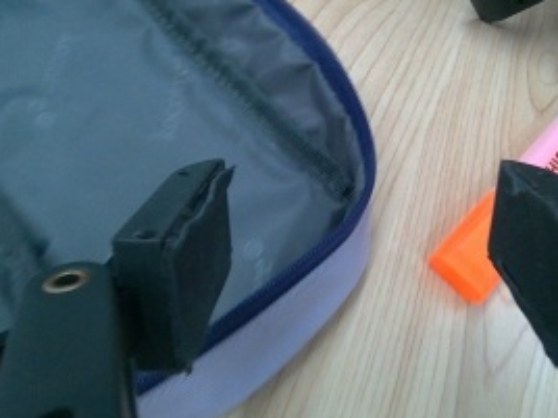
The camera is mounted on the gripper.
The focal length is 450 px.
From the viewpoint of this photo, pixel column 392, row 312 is 0.160 m away.
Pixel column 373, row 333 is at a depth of 0.156 m.
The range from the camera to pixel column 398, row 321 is 0.159 m.
